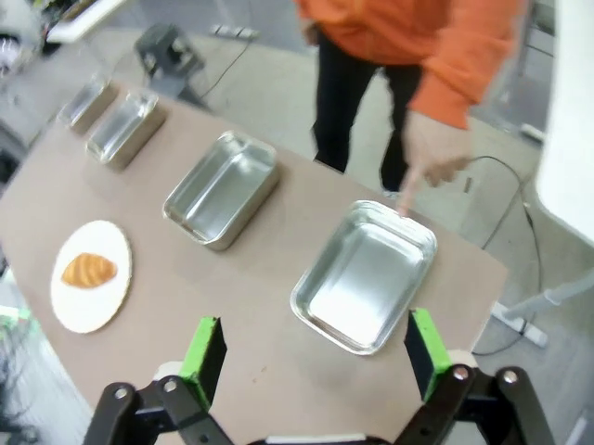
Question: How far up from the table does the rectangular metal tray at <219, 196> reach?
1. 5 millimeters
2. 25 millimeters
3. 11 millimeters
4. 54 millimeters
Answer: 4

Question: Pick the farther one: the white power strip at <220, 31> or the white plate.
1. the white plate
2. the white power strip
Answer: 2

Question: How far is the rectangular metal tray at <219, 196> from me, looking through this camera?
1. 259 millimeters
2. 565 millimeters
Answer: 2

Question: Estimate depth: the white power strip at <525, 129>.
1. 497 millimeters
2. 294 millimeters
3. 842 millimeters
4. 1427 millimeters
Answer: 4

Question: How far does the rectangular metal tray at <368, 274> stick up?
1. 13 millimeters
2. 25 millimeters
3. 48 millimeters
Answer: 3

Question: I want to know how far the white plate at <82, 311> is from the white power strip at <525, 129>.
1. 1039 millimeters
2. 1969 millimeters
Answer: 2

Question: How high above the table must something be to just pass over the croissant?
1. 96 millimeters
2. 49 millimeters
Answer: 2

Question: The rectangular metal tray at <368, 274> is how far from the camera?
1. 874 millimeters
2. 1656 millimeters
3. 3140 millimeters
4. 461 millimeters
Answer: 4

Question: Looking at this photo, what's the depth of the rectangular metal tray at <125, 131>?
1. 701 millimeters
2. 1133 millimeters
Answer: 1

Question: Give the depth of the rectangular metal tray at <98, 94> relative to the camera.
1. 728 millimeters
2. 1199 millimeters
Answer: 1

